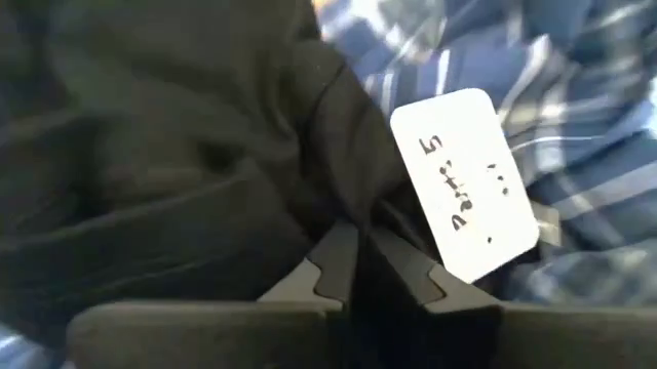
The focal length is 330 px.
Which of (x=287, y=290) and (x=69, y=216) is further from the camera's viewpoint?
(x=69, y=216)

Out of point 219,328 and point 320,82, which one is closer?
point 219,328

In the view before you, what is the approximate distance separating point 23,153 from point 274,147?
7.4cm

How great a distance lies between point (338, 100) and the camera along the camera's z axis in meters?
0.11

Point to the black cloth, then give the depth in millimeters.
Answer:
[339,195], 107 millimeters

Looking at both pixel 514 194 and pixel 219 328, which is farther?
pixel 514 194

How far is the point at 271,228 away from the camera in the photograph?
107 millimetres

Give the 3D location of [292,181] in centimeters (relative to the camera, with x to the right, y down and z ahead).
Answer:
(-1.2, -0.1, 11.3)

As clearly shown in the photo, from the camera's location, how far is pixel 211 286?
0.10m

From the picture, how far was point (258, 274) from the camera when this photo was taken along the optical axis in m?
0.11

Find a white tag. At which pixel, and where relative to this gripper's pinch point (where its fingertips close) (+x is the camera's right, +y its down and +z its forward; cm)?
(467, 185), offset (3.5, -1.8, -0.2)

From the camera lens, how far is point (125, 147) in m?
0.10

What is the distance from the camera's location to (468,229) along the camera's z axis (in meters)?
0.10

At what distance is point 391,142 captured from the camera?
0.11 m

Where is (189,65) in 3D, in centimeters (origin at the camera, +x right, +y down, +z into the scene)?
(-4.6, -4.0, 11.0)

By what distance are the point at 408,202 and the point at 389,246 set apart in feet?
0.10

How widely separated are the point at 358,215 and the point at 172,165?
0.06 metres

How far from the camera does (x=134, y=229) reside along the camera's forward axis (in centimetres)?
9.8

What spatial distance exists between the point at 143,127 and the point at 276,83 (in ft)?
0.15
